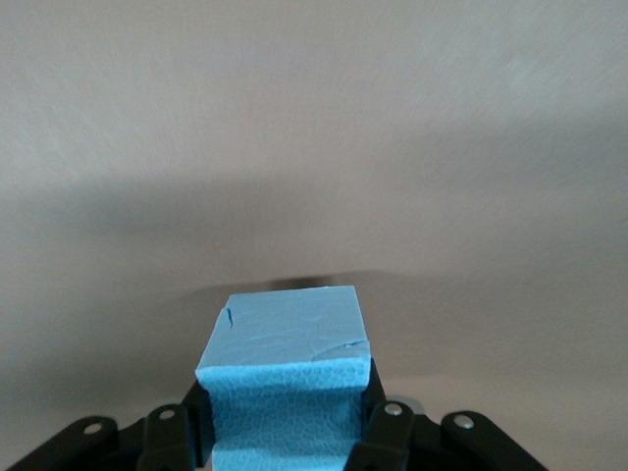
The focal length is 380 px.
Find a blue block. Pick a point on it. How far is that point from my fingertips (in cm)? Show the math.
Where the fingertips would meet: pixel (291, 375), depth ≈ 16.4 cm
Blue block: pixel (285, 368), depth ≈ 13.0 cm
Ahead = object depth - fingertip depth = 13.0 - 16.4 = -3.4 cm
Right of the fingertips ≈ 0.0 cm
Down from the fingertips ≈ -1.5 cm
Total distance = sqrt(ahead^2 + right^2 + down^2) = sqrt((-3.4)^2 + 0.0^2 + (-1.5)^2) = 3.7 cm
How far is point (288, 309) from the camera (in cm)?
16.9
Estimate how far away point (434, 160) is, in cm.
18.9
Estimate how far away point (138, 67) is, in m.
0.180
